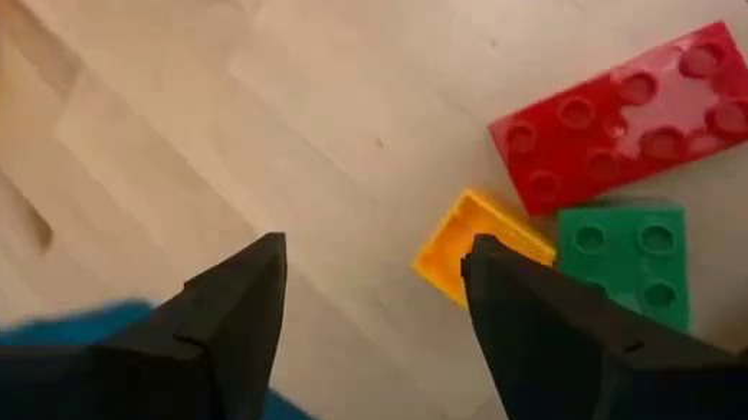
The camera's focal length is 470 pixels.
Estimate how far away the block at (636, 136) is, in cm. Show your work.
True size: about 3.1 cm
Edge pixels: (608, 70), (652, 173)
Apparent size = sqrt((652 - 608)^2 + (173 - 70)^2) = 112 px
Depth = focal length * true size / apparent size = 470 * 3.1 / 112 = 13.0 cm
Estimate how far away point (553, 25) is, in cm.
14.9
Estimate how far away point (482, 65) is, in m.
0.160
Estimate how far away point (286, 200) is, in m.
0.198
